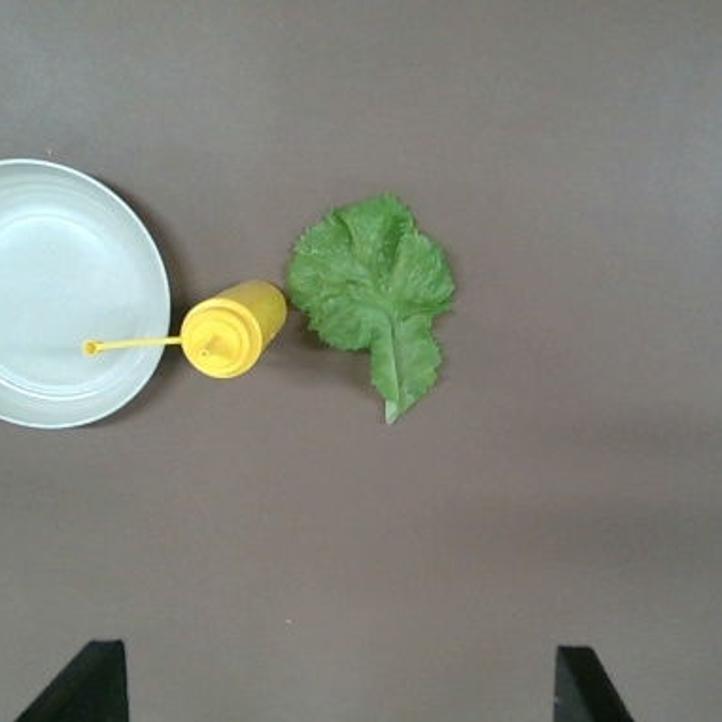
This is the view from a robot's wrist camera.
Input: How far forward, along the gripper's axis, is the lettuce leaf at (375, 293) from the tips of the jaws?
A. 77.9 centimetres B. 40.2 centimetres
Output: B. 40.2 centimetres
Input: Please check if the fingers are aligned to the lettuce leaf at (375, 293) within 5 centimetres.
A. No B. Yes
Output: A. No
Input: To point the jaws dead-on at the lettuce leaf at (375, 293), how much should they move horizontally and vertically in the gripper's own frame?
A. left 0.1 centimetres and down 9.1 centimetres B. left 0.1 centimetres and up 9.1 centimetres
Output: B. left 0.1 centimetres and up 9.1 centimetres
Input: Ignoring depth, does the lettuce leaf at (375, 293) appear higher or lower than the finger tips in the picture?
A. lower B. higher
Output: B. higher
